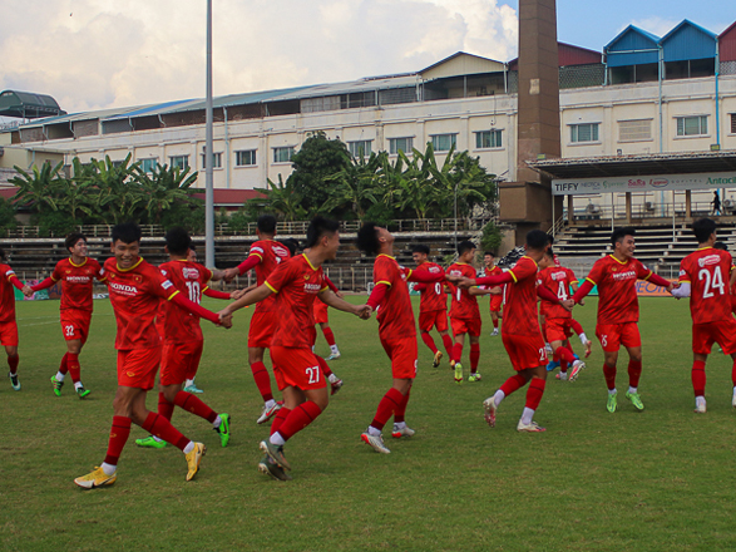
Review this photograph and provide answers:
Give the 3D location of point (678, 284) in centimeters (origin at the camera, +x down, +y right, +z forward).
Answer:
(9, 354, 867)

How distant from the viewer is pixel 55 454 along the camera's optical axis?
7.13 m

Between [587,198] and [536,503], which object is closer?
[536,503]

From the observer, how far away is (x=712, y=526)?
486cm

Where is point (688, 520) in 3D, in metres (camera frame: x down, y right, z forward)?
(1.59, 2.10, 4.98)

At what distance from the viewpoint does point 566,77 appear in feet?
179

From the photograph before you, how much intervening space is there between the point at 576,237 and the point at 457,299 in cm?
3522

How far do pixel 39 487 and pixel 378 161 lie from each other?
48.4 m

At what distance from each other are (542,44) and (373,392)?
127 ft

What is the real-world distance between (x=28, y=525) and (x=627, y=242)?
657 centimetres

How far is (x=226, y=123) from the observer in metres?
64.4

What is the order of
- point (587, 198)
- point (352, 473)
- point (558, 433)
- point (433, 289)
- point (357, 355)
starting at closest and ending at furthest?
point (352, 473), point (558, 433), point (433, 289), point (357, 355), point (587, 198)

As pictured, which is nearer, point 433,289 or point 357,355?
point 433,289

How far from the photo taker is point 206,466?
6.71 meters

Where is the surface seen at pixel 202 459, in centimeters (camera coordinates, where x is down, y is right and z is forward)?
(167, -150, 694)

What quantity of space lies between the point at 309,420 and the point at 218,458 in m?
1.19

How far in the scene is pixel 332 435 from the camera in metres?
7.78

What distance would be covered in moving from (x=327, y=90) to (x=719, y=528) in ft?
199

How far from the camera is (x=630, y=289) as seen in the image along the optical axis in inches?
341

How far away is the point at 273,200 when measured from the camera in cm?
5546

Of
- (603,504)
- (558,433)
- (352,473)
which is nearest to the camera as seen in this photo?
(603,504)

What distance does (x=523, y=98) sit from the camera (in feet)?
150

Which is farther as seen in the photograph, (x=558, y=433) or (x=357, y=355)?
(x=357, y=355)
